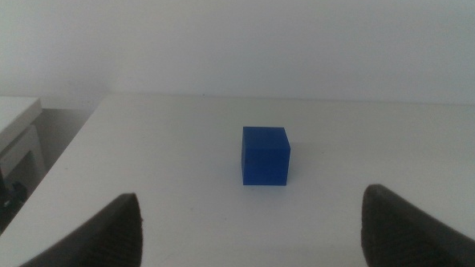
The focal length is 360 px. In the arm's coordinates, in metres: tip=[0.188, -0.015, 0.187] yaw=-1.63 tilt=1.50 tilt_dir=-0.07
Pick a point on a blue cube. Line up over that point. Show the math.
Blue cube: at (265, 149)
Going straight down, the gripper lands: below the image
Error right in the image: about 0.029 m
Error up in the image: about 0.242 m
Image right, in the arm's axes = (cos(yaw), sin(yaw)) = (cos(-1.63), sin(-1.63)) = (-0.059, -0.998)
Image up, in the arm's axes = (-sin(yaw), cos(yaw)) = (0.998, -0.059)
Move = error right * image right + error up * image up = 0.029 * (-0.059, -0.998) + 0.242 * (0.998, -0.059) = (0.240, -0.043) m
Goal = tip + move = (0.188, -0.015) + (0.240, -0.043) = (0.428, -0.058) m
Distance to move = sqrt(0.240^2 + (-0.043)^2) = 0.244 m
Lined up already (within 0.02 m)? 0.244 >= 0.02, so no
